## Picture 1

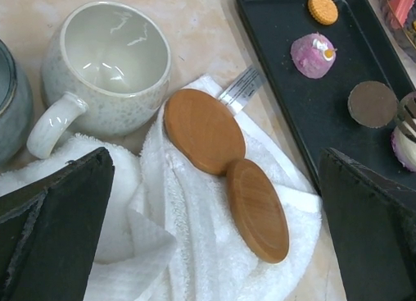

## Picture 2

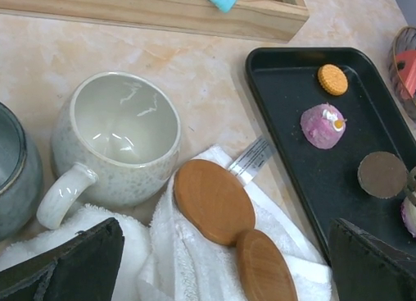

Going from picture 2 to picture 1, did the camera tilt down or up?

down

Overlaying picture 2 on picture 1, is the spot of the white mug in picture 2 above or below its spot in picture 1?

below

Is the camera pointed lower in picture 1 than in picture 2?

yes

